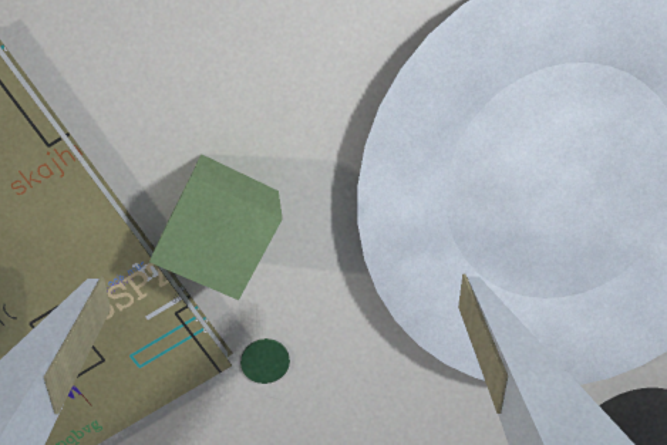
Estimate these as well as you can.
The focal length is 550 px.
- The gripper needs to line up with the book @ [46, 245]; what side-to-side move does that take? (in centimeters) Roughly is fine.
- Probably 10 centimeters to the left.
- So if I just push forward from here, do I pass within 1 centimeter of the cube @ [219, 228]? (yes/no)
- no
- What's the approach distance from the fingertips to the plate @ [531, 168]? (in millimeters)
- 95 millimeters ahead.
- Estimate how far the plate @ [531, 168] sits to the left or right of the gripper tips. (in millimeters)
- Estimate: 108 millimeters to the right.
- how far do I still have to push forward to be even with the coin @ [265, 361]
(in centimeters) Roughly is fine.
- Looks like 7 centimeters.
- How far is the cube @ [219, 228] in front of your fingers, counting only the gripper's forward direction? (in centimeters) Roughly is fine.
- I'd say 5 centimeters.
